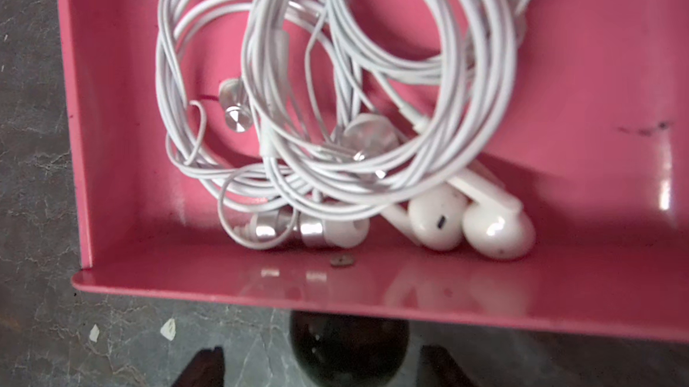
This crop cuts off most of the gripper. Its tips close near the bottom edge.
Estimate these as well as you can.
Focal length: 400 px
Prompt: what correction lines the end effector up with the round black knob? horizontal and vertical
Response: Right: 0.9 cm, up: 0.1 cm.

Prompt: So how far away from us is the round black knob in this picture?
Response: About 9.9 cm.

